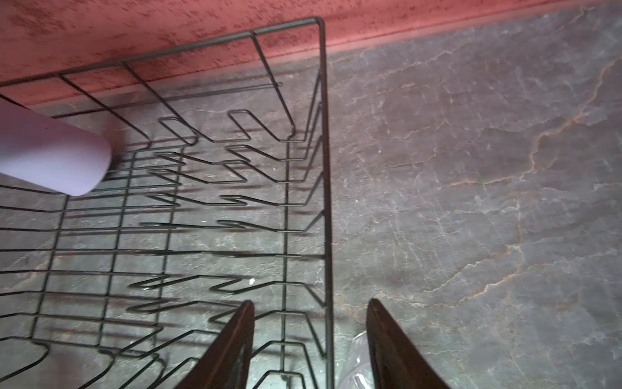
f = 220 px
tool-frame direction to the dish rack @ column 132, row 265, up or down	down
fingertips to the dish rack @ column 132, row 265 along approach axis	15.9 centimetres
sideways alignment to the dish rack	left by 23.1 centimetres
